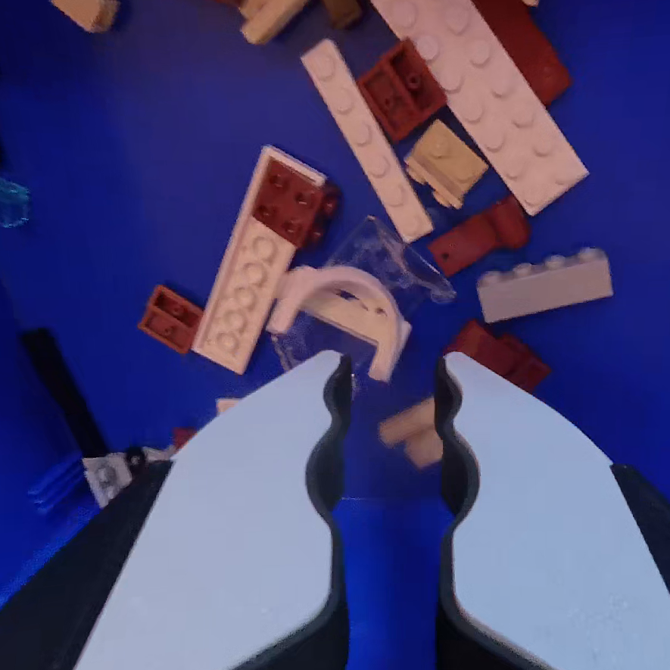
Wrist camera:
Roughly how far is the point at column 659, row 76 from the point at column 161, row 325 in the actual scene? Reply in plain English.
Answer:
A straight line from the point at column 659, row 76 to the point at column 161, row 325 would be 5.7 in long.
Along the viewing direction, how far away is the point at column 417, row 202? Reply in plain English.
Answer:
The z-distance from the camera to the point at column 417, row 202 is 6.0 in.
Can you tell if the point at column 113, row 125 is more than 4.6 in away from the camera? (yes/no)
Answer:
Yes
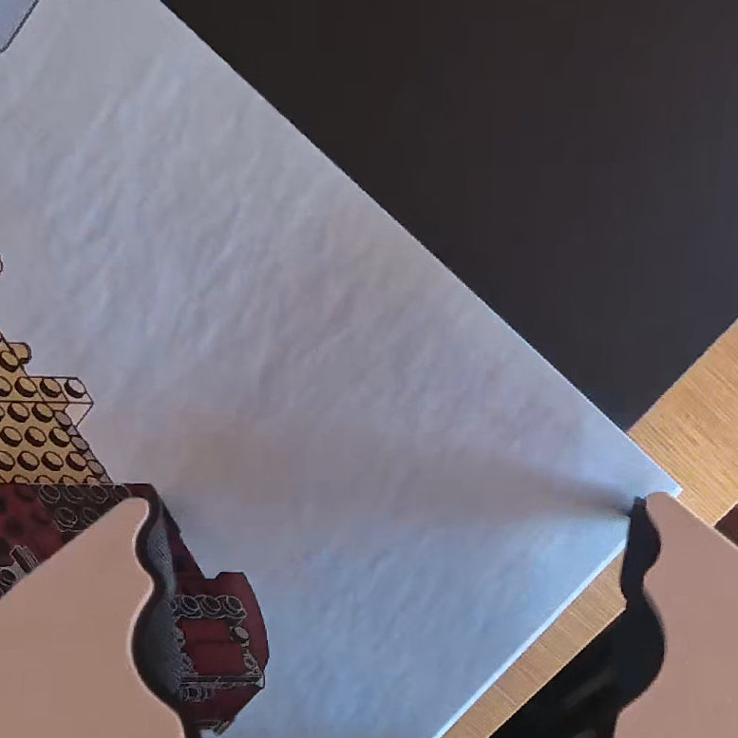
Roughly how far is the point at column 293, row 188 from the point at column 540, row 552 in the actual scene? Reply in plain English.
Answer:
A straight line from the point at column 293, row 188 to the point at column 540, row 552 would be 3.0 in long.
Along the viewing direction, how far away is the point at column 197, row 122? Reply in plain English.
Answer:
The z-distance from the camera to the point at column 197, row 122 is 5.4 in.
Can you tell if the point at column 250, row 314 is more than 2.3 in away from the camera? (yes/no)
Answer:
Yes
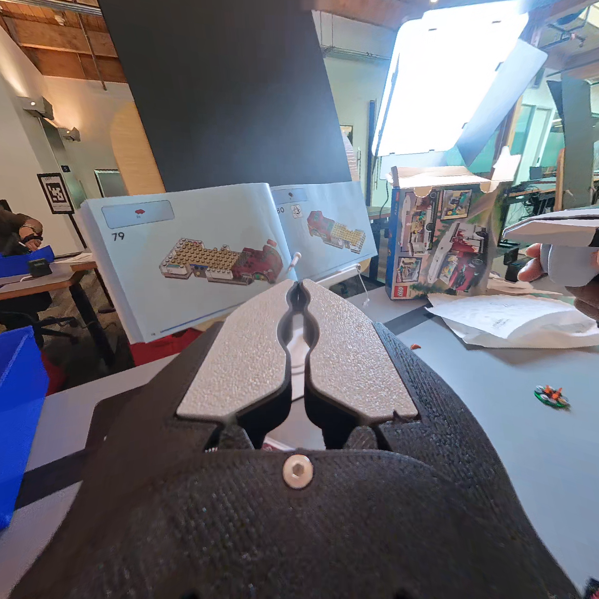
Roughly how far is the point at column 579, row 294 from the point at column 476, row 55 in the actual scene? Reply in plain English.
Answer:
A straight line from the point at column 579, row 294 to the point at column 476, row 55 would be 19.9 in long.
Along the viewing direction, how far away is the point at column 125, row 50? Reply in plain English.
Answer:
The z-distance from the camera to the point at column 125, row 50 is 8.9 in.
Can you tell if the point at column 579, row 294 is more than 4 in away from the camera? (yes/no)
Answer:
Yes
